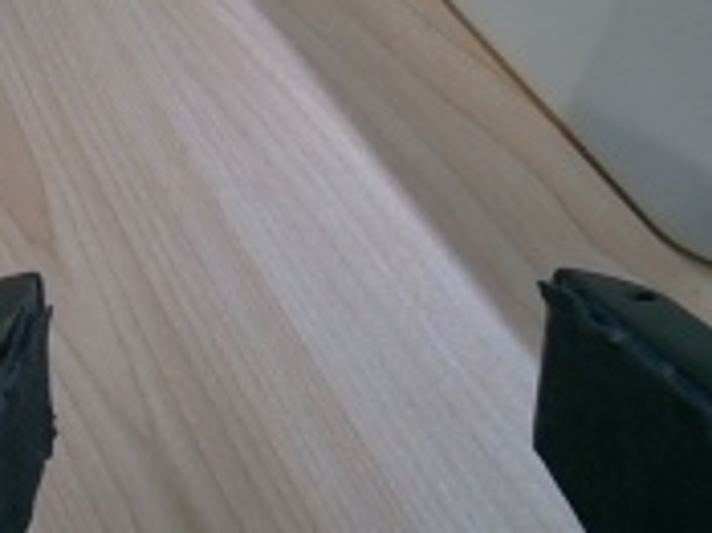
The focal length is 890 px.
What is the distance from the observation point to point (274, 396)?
7.20 inches

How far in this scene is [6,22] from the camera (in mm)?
220

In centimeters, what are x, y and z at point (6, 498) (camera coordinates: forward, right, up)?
(7.5, -3.1, -2.1)

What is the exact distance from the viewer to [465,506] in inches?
6.99

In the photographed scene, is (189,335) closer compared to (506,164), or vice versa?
(189,335)

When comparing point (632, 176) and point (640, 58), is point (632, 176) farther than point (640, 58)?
Yes

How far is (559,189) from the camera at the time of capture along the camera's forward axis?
21.5 centimetres

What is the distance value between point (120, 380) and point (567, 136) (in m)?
0.121

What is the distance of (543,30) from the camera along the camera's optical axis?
0.208 meters

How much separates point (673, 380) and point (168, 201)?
0.141 meters

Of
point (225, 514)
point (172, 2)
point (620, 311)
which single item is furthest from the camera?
point (172, 2)

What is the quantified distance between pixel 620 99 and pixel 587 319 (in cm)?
11.6

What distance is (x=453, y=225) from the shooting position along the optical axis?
20.7 centimetres

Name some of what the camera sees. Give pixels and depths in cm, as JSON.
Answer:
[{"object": "box wall", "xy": [661, 91], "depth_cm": 18.7}]

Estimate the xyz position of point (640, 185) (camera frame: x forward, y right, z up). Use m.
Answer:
(0.209, 0.062, 0.018)

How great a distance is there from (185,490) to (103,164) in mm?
80

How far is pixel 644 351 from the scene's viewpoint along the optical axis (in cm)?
8.6

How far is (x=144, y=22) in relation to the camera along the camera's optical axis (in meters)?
0.225
